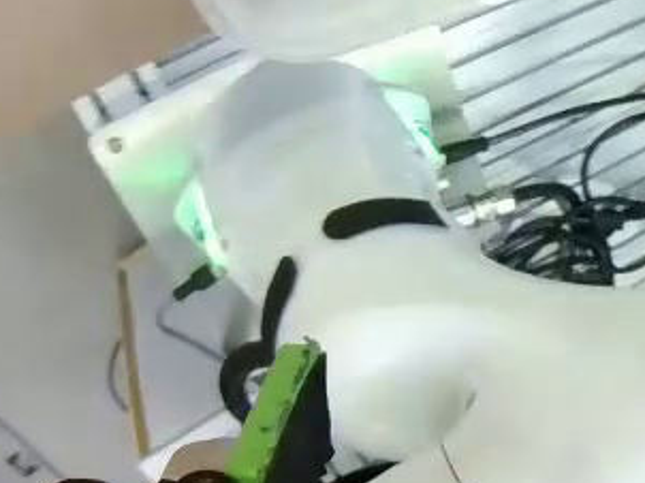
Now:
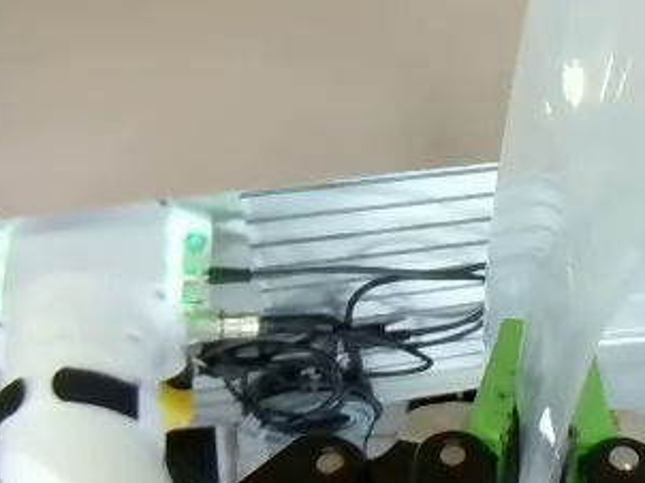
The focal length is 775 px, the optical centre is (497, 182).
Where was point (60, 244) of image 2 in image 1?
[279, 131]
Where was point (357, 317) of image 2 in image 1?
[591, 195]
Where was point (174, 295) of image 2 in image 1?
[426, 152]
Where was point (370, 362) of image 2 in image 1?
[612, 255]
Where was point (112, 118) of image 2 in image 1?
out of view
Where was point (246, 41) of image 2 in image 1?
out of view
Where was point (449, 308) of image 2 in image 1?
out of view
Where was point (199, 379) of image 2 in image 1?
hidden
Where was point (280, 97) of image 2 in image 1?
out of view
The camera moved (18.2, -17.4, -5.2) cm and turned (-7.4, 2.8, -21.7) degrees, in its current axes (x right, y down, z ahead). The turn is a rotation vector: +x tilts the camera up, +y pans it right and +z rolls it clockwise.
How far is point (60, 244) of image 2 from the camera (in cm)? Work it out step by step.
Same point in image 1: (279, 131)
Lens distortion: too large to triangulate
Depth ≈ 46.9 cm
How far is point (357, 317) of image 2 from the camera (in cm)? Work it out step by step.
Same point in image 1: (591, 195)
Lens distortion: small
Corrected for the turn = (591, 195) rotated by (7.4, -2.8, 21.7) degrees = (561, 124)
Shift in x = 561 - 357 = 204 px
Pixels from centre = 561 - 497 = 64 px
Depth = (focal length × move right - pixels from centre × move ahead) / shift = (775 × 18.2 - 64 × (-5.2)) / 204 = (14105 - (-332.8)) / 204 = 14437.8 / 204 = 70.8 cm
